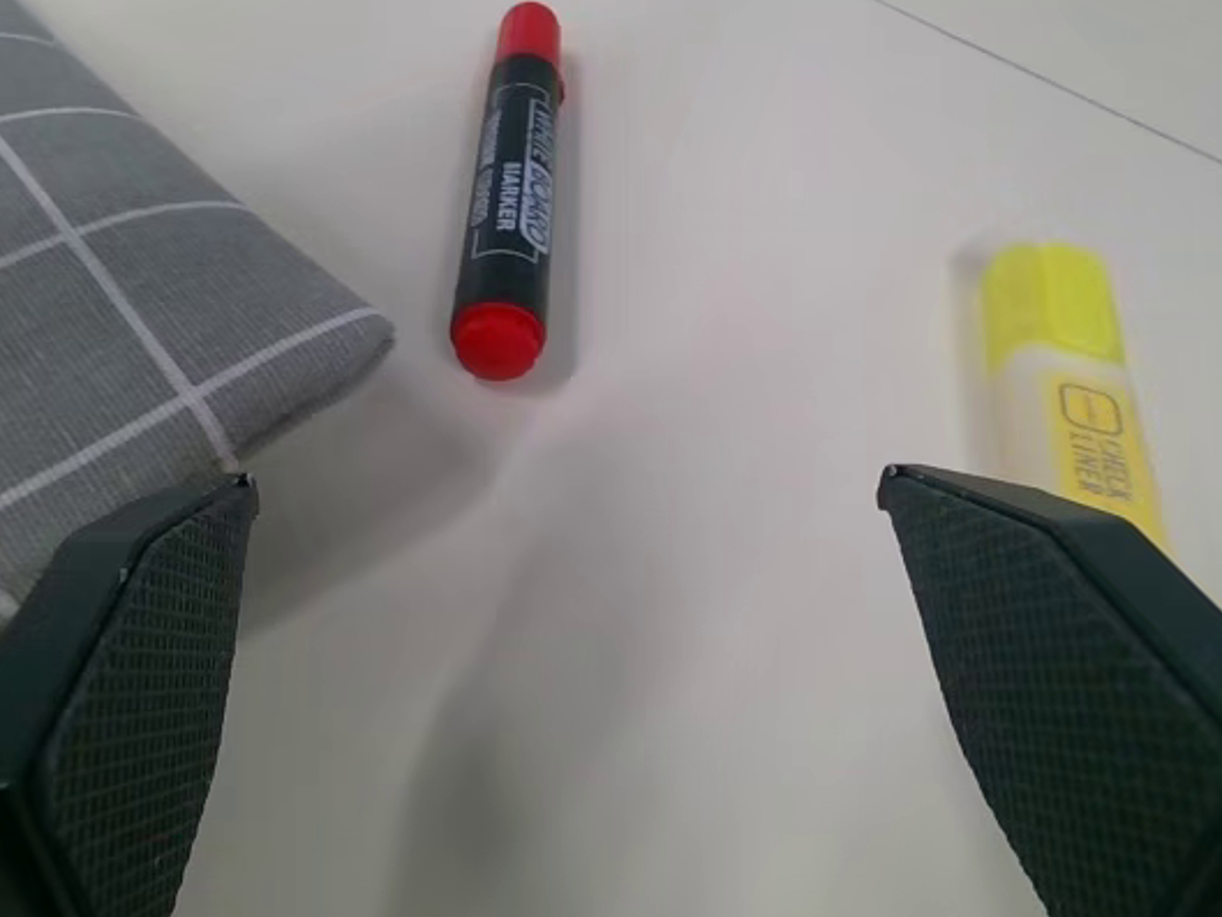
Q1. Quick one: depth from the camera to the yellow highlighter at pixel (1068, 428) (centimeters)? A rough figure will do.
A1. It's roughly 17 centimeters from the lens.

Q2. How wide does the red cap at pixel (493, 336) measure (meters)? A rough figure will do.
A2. Somewhere near 0.02 meters.

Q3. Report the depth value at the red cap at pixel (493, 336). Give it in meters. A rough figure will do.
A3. Roughly 0.17 meters from the viewpoint.

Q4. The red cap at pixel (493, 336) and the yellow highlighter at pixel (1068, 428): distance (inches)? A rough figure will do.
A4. roughly 4 inches

